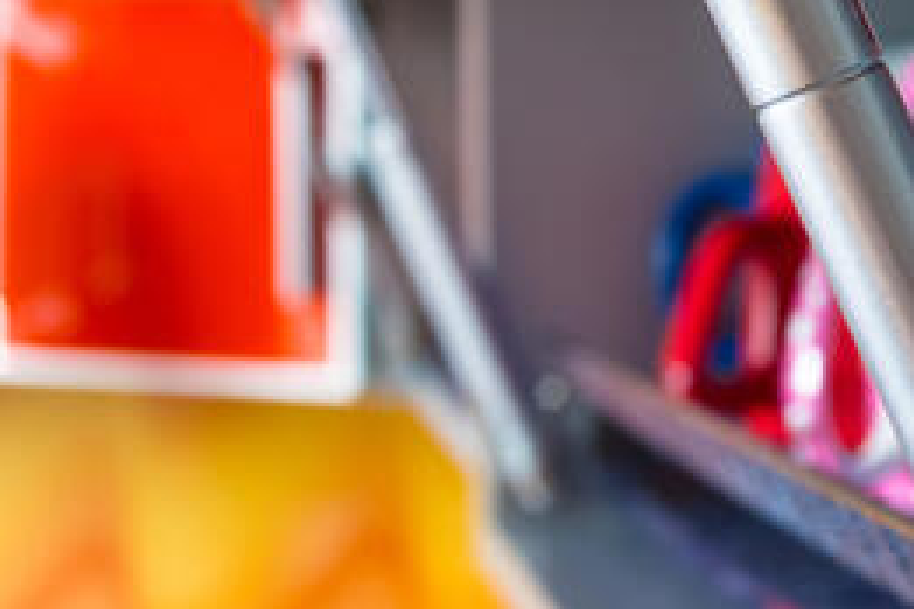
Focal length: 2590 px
How far from the pink object seen at (821, 327) is the blue object seen at (695, 222)?
Answer:
8.8 cm
